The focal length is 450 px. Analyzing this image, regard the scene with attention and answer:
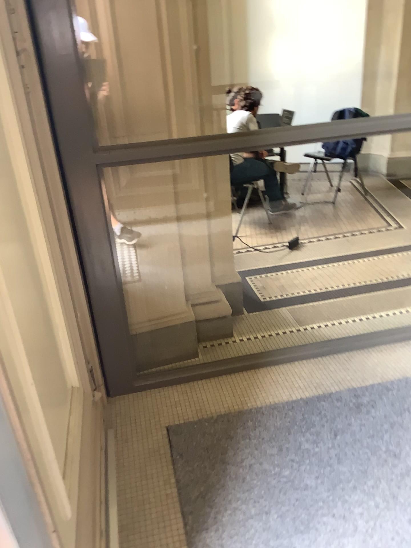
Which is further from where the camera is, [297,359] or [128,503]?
[297,359]

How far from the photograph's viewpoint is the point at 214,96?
2.35m

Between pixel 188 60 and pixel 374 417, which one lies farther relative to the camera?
pixel 188 60

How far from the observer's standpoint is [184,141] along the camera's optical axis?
187 cm

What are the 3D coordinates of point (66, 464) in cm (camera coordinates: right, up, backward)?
(-36, -50, -118)

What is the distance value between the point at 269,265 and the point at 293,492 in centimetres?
201

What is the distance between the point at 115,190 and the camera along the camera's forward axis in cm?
202

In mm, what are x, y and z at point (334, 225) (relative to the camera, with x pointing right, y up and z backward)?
(1173, 438, -4172)

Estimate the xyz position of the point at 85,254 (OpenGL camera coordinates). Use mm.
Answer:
(-505, 74, -1900)

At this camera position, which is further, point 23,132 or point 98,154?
point 98,154

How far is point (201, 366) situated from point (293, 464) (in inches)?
29.3

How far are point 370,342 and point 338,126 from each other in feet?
3.83

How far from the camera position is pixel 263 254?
365 centimetres

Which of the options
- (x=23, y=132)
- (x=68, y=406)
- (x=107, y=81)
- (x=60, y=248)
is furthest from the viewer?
(x=107, y=81)

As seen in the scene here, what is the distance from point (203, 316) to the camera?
254cm

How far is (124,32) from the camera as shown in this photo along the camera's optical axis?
180cm

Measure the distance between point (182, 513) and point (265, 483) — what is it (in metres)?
0.33

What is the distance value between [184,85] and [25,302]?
4.94 feet

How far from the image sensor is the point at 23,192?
3.80ft

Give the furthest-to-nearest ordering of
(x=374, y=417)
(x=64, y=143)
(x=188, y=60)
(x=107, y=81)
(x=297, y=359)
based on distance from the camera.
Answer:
(x=297, y=359) > (x=188, y=60) > (x=374, y=417) > (x=107, y=81) > (x=64, y=143)

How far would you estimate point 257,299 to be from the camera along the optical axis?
295cm

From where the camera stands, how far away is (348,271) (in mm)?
3307

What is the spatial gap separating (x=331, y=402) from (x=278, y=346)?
463mm
